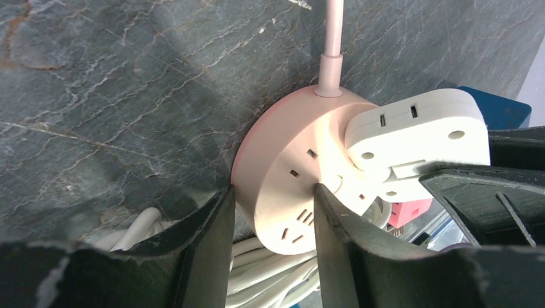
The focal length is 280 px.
(1) fingertips to the white adapter at <425, 131> under 180 mm? Return a boolean.
Solution: true
(2) Exercise: find the lateral displacement from the fingertips to the pink plug at <407, 211>.
Solution: right by 138 mm
(3) find the forward offset of the pink plug at <407, 211> from the fingertips along the gripper's axis
Solution: 55 mm
